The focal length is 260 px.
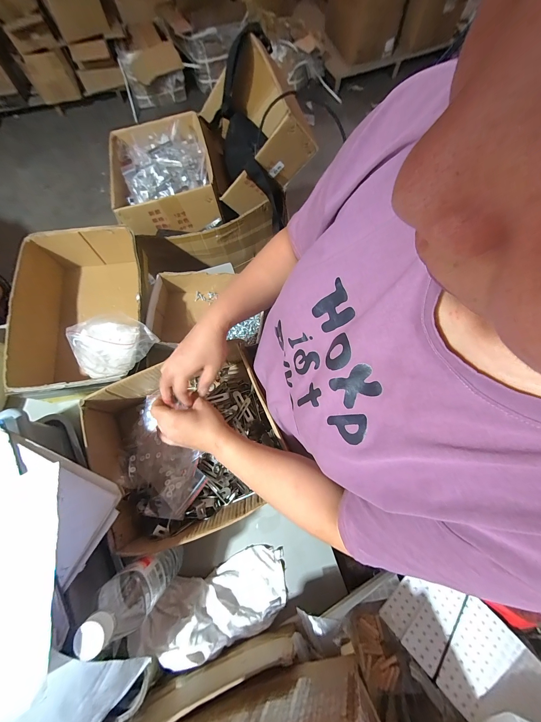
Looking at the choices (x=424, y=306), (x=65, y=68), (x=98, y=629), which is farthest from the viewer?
(x=65, y=68)

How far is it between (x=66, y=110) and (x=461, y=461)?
2885 mm

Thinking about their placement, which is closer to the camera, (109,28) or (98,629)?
(98,629)

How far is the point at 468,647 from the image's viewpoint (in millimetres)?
371

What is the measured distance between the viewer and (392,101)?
19.8cm

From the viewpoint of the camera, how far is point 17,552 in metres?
0.315

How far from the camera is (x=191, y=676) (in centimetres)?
40.0

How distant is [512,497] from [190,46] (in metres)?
2.898

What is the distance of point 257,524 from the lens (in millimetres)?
507

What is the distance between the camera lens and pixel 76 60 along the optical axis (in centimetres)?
157.3

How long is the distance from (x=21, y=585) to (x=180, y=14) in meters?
2.897

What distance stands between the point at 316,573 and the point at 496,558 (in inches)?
16.05

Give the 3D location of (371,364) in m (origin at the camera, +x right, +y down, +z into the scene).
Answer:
(0.091, 0.004, 0.234)

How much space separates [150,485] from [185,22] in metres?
2.763

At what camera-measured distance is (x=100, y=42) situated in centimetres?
161.0

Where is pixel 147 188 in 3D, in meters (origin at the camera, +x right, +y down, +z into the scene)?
(-0.305, -0.429, 0.644)

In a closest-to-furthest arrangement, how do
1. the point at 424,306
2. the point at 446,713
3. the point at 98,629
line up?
the point at 424,306 → the point at 98,629 → the point at 446,713

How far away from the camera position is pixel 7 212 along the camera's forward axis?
4.963 feet

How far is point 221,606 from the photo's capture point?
0.444 meters

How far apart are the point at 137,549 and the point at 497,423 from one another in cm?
46.4

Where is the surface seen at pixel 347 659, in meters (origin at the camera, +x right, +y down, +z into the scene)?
(0.099, 0.385, 0.335)

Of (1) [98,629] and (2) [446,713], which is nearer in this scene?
(1) [98,629]

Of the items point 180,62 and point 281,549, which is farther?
point 180,62
